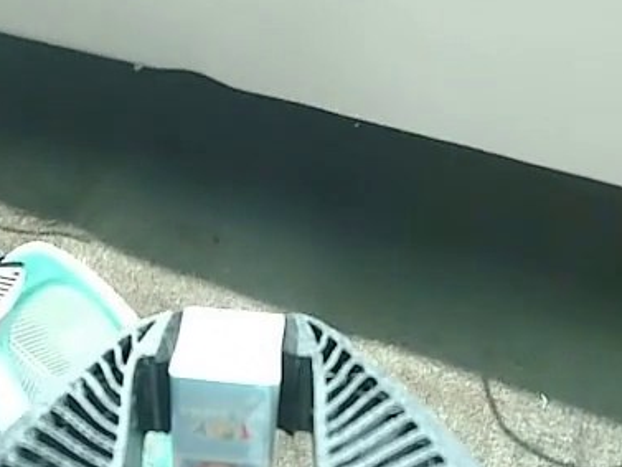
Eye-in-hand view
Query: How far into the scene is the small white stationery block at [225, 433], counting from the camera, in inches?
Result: 4.7 inches
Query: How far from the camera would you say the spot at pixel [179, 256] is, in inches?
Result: 18.3 inches
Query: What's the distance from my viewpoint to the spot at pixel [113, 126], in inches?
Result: 21.1 inches
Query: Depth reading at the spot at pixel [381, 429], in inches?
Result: 3.9 inches
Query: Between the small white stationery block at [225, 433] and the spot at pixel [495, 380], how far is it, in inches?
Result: 12.6 inches
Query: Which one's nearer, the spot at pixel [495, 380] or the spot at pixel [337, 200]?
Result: the spot at pixel [495, 380]
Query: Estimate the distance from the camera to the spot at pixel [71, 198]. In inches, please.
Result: 19.4 inches
